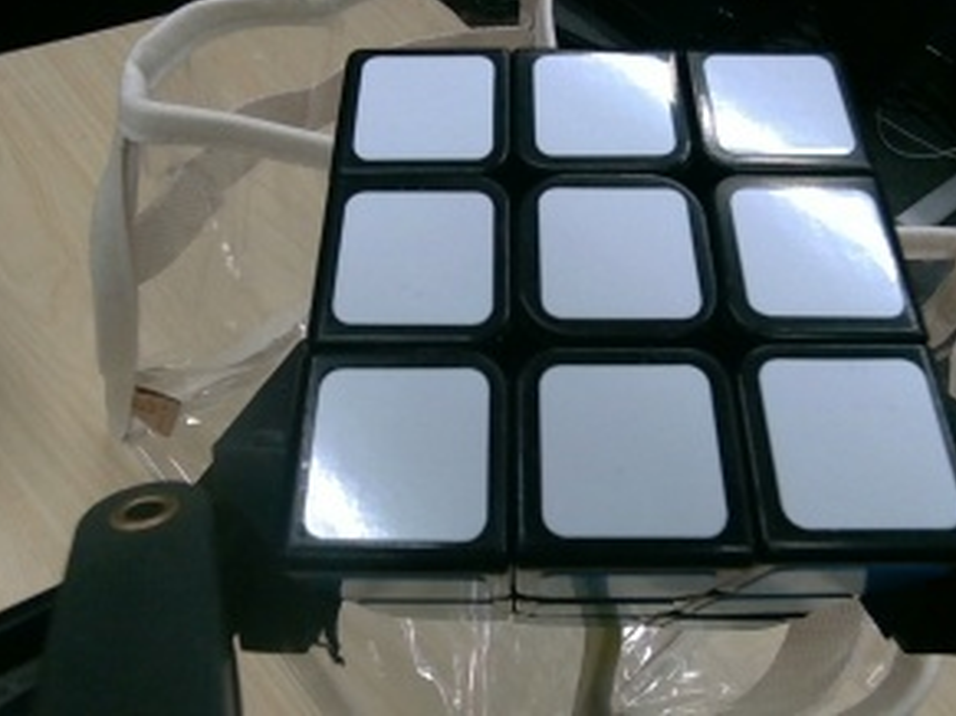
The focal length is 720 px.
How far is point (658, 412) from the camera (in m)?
0.068
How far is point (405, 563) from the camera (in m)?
0.062
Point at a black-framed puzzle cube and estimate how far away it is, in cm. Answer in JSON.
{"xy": [599, 418], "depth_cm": 6.8}
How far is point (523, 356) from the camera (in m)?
0.073
